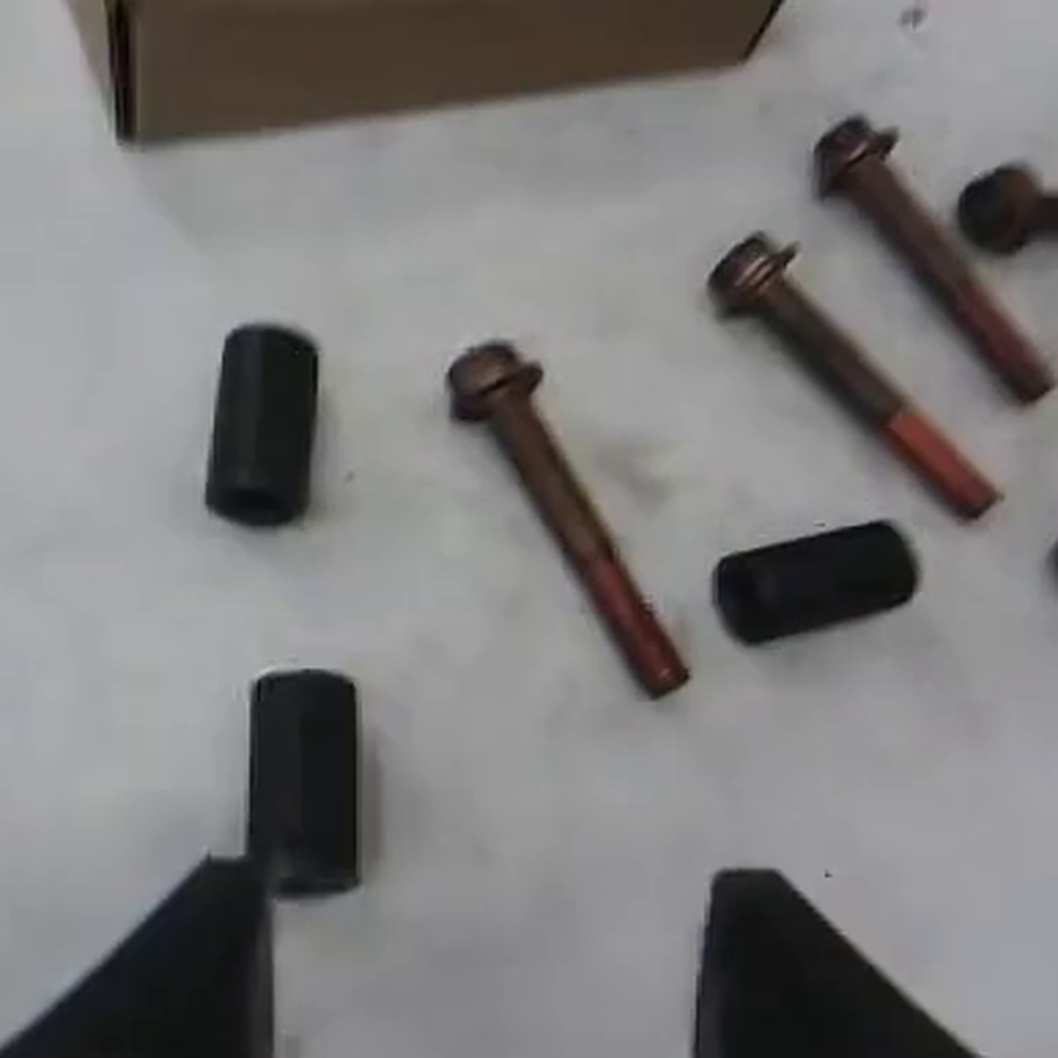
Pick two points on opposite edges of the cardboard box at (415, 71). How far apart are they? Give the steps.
Actual span ≈ 12.7 cm
Opposite edges: (97, 71), (664, 71)
Span in the image = 664 - 97 = 567 px
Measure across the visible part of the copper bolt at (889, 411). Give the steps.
Actual span ≈ 7.3 cm
Opposite edges: (731, 252), (986, 508)
Span in the image = √((986 - 731)² + (508 - 252)²) = 361 px
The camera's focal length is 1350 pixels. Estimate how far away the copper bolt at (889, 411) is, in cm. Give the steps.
Distance = focal length × actual span / span in the image = 1350 × 7.3 / 361 = 27.3 cm
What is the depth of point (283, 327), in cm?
24.6
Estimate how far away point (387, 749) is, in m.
0.231
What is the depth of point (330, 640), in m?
0.237
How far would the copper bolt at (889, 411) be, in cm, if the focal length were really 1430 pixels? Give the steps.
Distance = focal length × actual span / span in the image = 1430 × 7.3 / 361 = 28.9 cm
